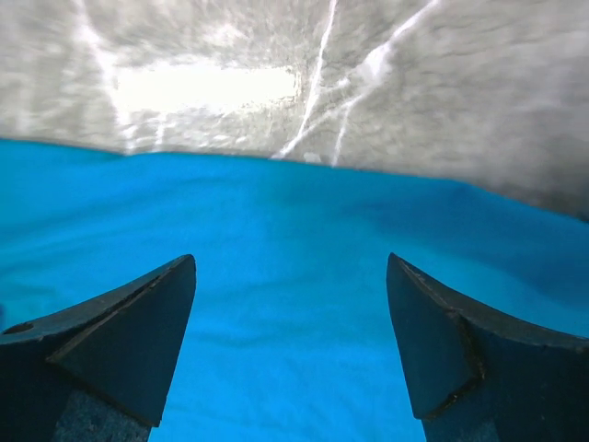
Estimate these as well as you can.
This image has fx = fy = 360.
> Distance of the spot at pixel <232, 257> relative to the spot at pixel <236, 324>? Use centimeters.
~4.6 centimetres
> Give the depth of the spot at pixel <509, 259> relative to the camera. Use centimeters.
~18.3 centimetres
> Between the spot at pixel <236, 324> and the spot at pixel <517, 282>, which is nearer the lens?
the spot at pixel <517, 282>
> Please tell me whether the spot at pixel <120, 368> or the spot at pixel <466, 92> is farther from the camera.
the spot at pixel <466, 92>
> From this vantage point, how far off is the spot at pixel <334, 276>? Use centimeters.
~20.7 centimetres
